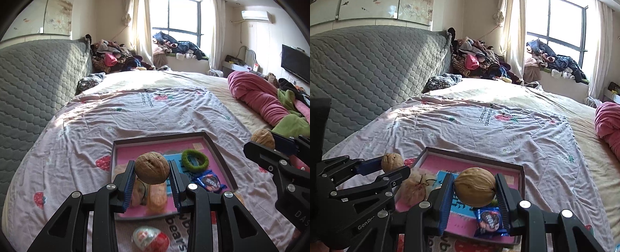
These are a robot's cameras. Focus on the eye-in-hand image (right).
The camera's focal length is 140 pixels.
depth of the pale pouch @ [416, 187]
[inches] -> 12.0
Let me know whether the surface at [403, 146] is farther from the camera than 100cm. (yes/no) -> No
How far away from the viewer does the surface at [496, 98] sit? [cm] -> 99.1
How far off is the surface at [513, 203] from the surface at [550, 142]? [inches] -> 21.3
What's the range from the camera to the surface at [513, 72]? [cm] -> 210.9
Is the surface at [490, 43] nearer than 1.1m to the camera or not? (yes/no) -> No
